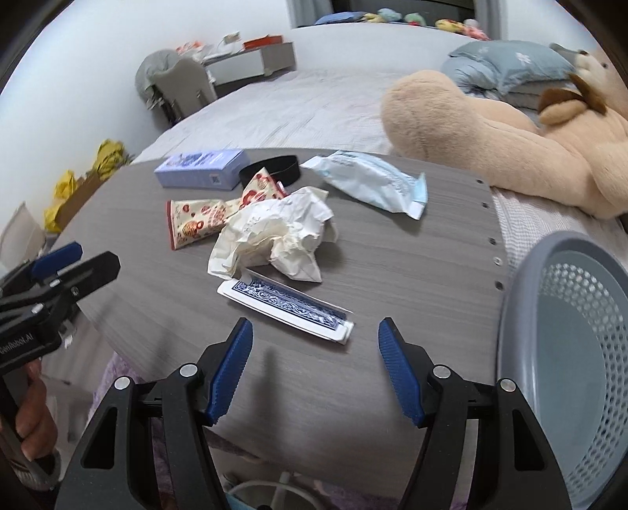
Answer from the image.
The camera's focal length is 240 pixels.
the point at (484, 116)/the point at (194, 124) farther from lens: the point at (194, 124)
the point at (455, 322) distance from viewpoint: 135 mm
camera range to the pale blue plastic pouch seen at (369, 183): 191 mm
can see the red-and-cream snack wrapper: Y
